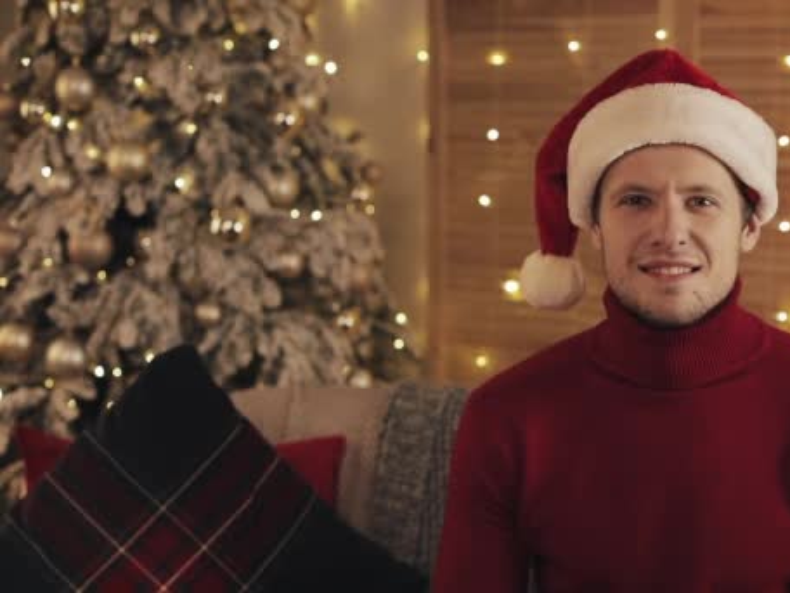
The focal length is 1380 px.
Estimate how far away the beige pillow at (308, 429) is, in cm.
219.1
